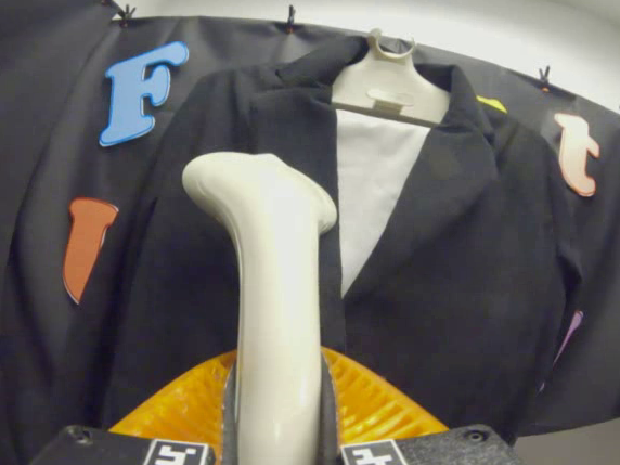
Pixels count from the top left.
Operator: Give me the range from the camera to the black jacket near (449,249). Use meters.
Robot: The depth is 0.244 m.
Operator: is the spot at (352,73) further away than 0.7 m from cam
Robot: no
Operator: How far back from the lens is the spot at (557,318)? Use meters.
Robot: 0.241 m from the camera.
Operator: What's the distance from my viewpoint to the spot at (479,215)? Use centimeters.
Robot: Somewhere near 25.7 cm.
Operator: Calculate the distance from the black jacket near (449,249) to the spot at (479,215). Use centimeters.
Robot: Just about 4.6 cm.
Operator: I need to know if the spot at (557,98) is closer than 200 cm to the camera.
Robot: yes
